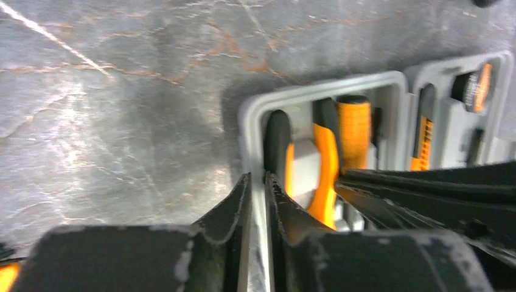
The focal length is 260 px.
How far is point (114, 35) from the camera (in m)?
0.122
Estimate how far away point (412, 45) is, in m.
0.203
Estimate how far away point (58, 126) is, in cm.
12.3
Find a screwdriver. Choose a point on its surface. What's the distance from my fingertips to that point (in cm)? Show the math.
Where the fingertips would meet: at (258, 179), depth ≈ 14.9 cm
Screwdriver: at (278, 145), depth ≈ 14.9 cm
Forward = object depth - fingertip depth = 14.9 - 14.9 = 0.0 cm
Right of the fingertips ≈ 1.1 cm
Down from the fingertips ≈ -1.9 cm
Straight-line distance = √(forward² + right² + down²) = √(0.0² + 1.1² + (-1.9)²) = 2.2 cm
